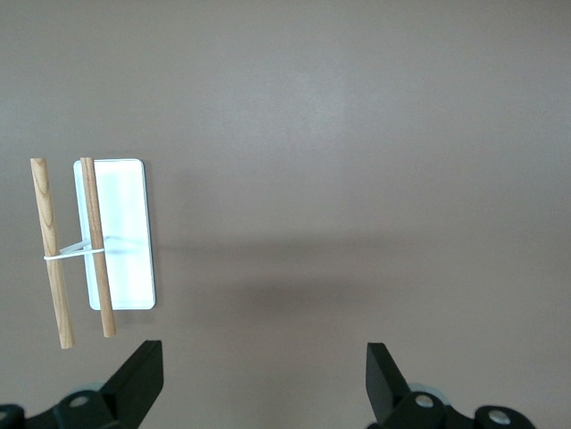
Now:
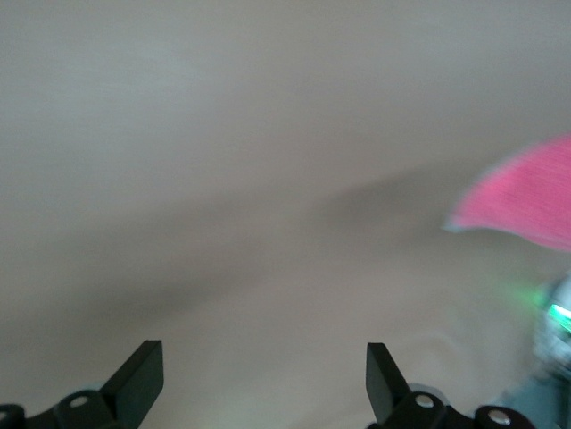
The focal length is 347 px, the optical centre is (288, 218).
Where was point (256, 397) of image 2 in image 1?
out of view
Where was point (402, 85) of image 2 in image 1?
out of view
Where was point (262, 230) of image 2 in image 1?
[436, 281]
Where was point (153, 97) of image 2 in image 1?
[369, 139]
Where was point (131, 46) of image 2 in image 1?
[364, 93]
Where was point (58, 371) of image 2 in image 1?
[228, 351]
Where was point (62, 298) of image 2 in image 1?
[249, 291]
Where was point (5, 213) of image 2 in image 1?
[233, 211]
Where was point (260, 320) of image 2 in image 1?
[409, 371]
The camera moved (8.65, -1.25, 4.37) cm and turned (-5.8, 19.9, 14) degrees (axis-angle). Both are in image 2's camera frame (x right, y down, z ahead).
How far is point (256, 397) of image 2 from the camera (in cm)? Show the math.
Match in image 1: out of view, so can't triangulate
Estimated depth ≈ 61.8 cm
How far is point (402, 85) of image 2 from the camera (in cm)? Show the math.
Match in image 1: out of view, so can't triangulate
Estimated depth ≈ 58.7 cm
